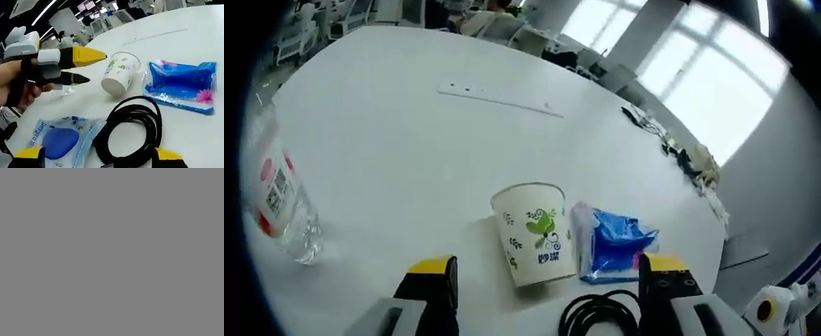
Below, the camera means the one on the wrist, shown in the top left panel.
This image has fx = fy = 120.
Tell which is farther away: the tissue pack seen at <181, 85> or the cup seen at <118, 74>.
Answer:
Farther: the cup
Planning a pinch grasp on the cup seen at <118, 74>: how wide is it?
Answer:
Looks like 5.5 cm.
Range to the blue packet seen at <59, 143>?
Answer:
It's 21.6 cm away.
